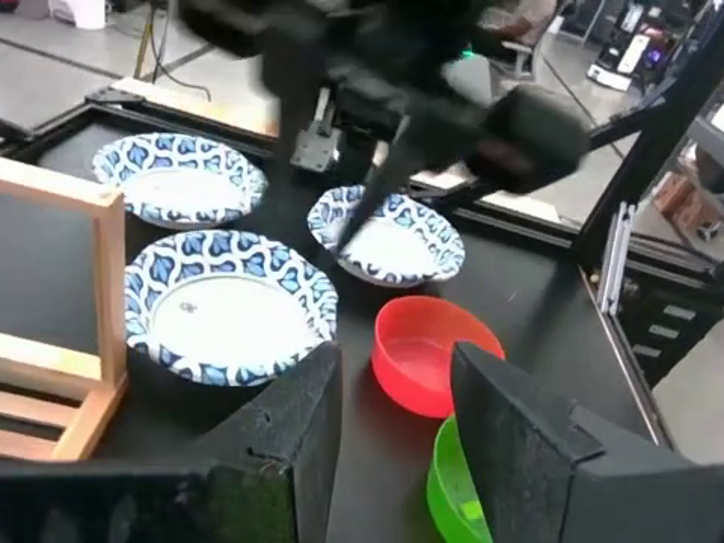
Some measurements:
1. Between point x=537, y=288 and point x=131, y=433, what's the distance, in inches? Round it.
Roughly 19in in a straight line.
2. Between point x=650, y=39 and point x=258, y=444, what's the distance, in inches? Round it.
Roughly 222in in a straight line.
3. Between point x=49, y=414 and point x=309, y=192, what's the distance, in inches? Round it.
Roughly 16in in a straight line.
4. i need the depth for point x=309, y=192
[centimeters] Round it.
Around 66cm.
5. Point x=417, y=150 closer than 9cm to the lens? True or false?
false
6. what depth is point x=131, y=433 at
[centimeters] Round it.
Depth: 33cm.
